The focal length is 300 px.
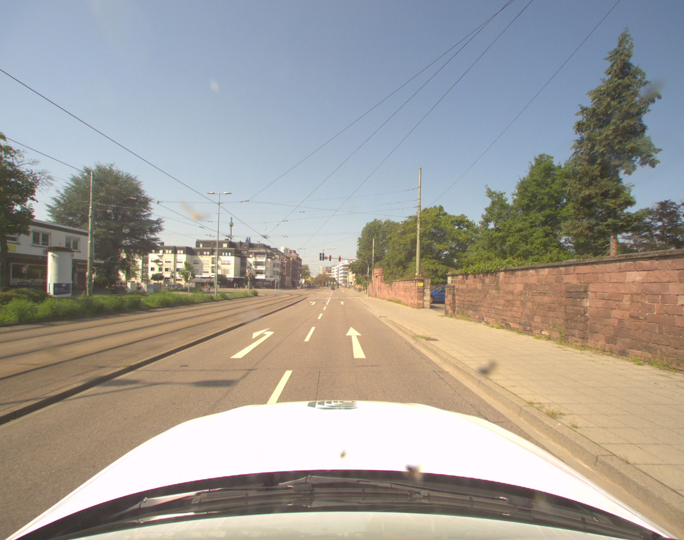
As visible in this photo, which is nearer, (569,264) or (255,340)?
(569,264)

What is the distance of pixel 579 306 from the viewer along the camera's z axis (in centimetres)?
691

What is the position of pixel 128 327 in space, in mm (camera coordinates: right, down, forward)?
(-7729, 2034, 10392)

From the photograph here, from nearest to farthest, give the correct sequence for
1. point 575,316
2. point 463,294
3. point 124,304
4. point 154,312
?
point 575,316, point 463,294, point 124,304, point 154,312

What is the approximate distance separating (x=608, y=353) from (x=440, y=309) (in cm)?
1303

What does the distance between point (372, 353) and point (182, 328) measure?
7481 millimetres

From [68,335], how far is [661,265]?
14.1m

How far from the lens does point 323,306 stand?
24.2m

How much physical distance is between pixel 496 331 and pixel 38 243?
3807 centimetres

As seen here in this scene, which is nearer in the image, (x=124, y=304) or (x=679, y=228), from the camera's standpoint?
(x=124, y=304)

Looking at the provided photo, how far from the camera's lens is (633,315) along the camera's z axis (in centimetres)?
578

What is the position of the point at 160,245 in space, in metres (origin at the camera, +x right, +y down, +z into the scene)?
(-30.20, -3.95, 48.61)

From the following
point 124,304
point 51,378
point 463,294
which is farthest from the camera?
point 124,304

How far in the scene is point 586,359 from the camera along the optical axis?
586 centimetres

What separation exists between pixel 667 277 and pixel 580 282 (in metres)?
1.79

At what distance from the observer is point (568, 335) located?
713cm

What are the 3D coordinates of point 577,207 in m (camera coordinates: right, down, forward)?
(10.17, -2.63, 13.73)

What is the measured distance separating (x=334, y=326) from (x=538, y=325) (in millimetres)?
6651

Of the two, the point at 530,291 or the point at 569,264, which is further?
the point at 530,291

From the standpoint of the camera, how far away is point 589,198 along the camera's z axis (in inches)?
544

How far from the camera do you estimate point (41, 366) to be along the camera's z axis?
5.44m

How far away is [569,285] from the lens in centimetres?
735

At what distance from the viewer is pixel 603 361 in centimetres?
580
